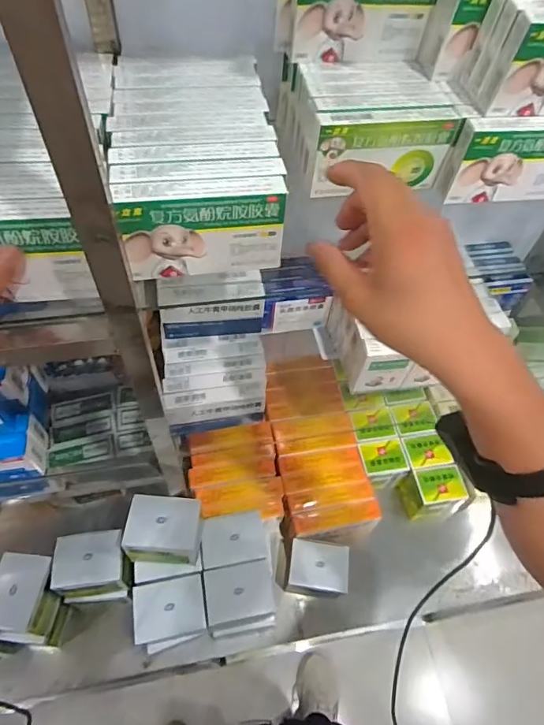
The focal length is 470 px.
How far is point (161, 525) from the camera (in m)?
0.630
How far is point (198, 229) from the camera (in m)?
0.349
